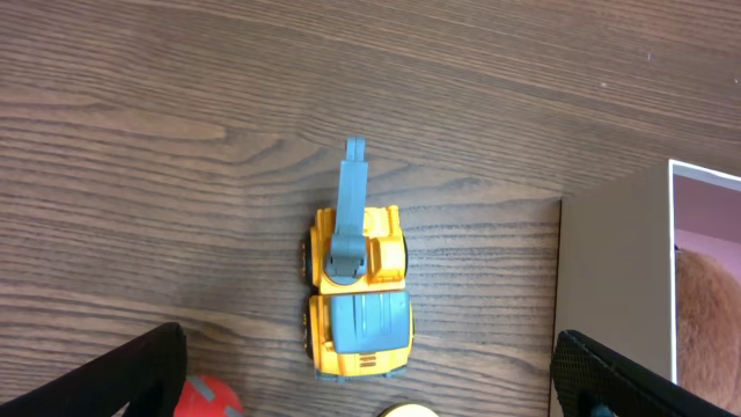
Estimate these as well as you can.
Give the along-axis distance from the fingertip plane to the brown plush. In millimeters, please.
98 millimetres
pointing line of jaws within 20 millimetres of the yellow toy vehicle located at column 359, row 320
no
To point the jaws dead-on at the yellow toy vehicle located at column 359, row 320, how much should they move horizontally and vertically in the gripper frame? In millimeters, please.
left by 6 millimetres / down by 56 millimetres
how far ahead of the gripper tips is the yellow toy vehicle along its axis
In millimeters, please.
70 millimetres
